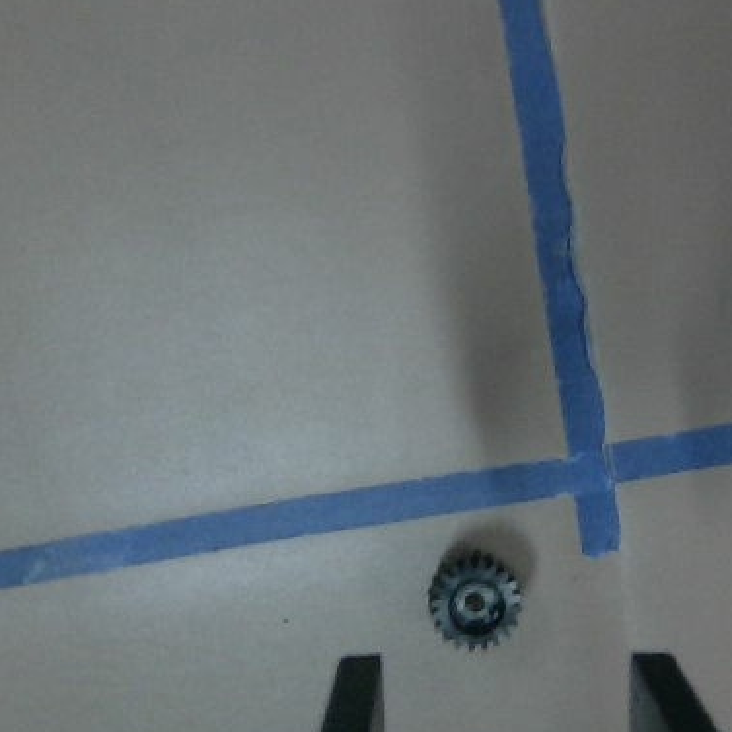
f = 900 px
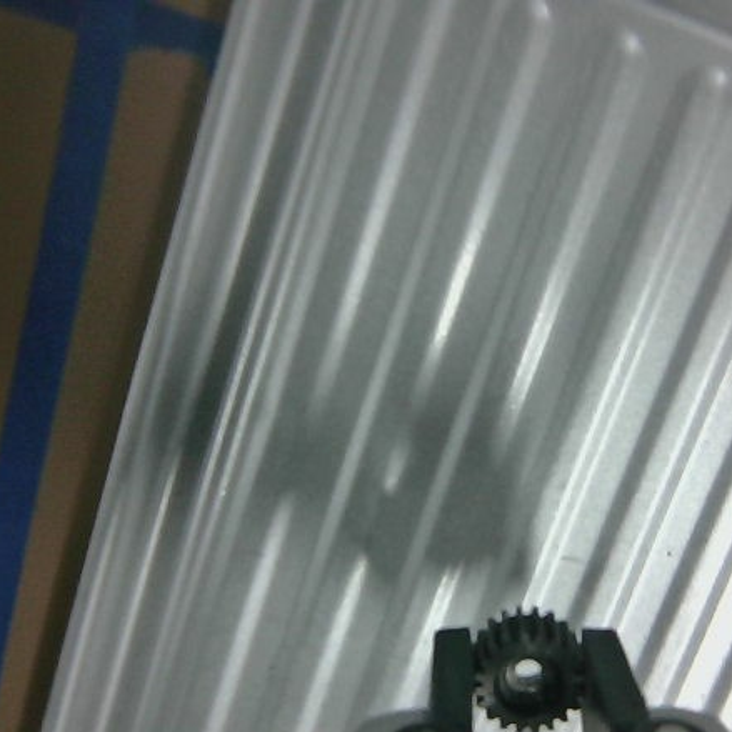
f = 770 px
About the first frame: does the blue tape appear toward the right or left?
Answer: right
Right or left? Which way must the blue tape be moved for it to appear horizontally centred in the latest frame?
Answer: right
